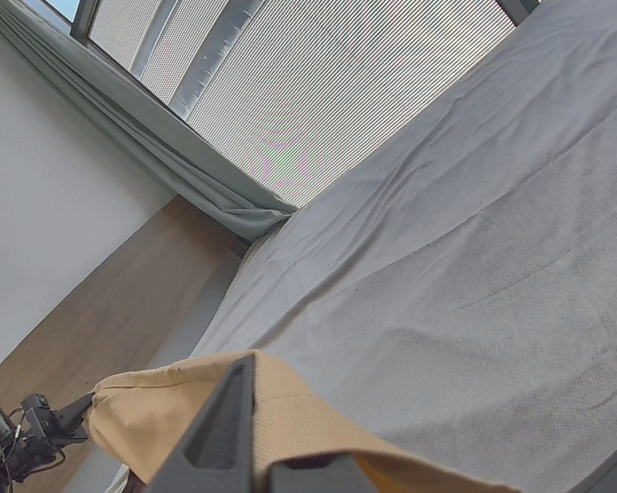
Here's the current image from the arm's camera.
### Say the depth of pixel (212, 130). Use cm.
123.3 centimeters

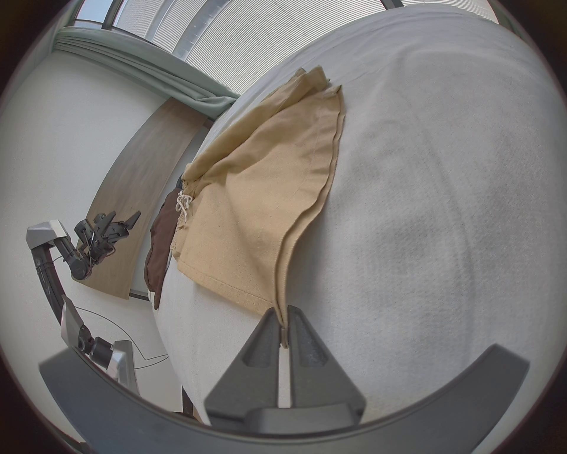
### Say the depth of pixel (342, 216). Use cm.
9.0 centimeters

